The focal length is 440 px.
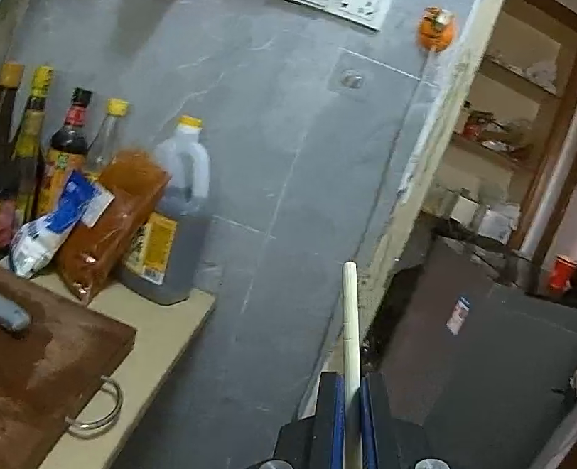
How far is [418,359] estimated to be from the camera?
126.5 cm

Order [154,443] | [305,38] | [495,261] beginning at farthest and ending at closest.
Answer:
[495,261] > [154,443] > [305,38]

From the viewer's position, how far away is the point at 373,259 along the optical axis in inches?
25.70

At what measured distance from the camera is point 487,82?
71.86 inches

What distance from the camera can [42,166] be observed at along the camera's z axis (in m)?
0.601

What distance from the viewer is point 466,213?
1817 mm

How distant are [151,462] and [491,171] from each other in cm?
185.8

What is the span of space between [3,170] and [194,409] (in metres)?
0.510

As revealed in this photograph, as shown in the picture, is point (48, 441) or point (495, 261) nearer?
point (48, 441)

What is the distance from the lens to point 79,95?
1.926 feet

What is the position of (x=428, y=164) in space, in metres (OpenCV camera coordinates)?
(0.205, -0.107, 0.624)

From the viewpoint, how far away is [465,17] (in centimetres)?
56.3

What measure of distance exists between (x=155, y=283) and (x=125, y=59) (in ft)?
1.150

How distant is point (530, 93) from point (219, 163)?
69.95 inches

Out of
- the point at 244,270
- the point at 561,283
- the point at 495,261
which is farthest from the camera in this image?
the point at 495,261

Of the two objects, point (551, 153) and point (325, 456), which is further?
point (551, 153)

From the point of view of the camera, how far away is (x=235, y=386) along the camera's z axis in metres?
0.715

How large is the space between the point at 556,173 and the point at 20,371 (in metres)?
2.017

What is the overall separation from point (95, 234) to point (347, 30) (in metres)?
0.440

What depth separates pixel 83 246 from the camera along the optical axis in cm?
52.6

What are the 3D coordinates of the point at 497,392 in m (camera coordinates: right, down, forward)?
(0.578, 0.439, 1.065)

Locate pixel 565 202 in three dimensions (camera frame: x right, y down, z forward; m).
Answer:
(1.166, -0.159, 1.596)

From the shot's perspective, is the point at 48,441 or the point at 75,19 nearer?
the point at 48,441
